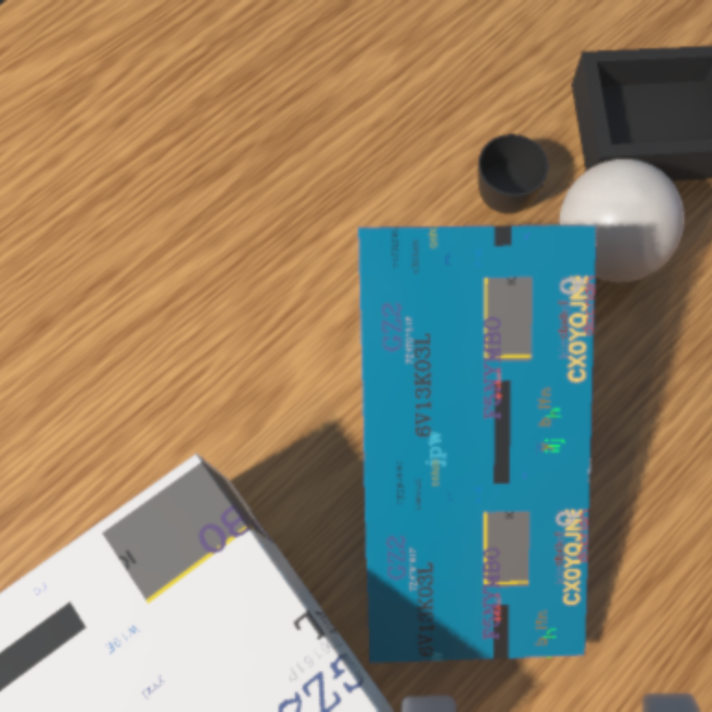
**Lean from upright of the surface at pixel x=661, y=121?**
90 deg

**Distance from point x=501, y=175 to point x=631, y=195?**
8.4 cm

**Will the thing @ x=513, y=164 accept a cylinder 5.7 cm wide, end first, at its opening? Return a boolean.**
false

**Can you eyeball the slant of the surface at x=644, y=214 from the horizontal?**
22 deg

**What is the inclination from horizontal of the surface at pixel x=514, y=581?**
29 deg

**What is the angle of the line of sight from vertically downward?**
19 deg

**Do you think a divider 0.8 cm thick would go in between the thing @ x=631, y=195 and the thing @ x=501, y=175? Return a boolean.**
true

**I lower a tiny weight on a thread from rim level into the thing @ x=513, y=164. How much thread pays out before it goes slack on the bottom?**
2.1 cm

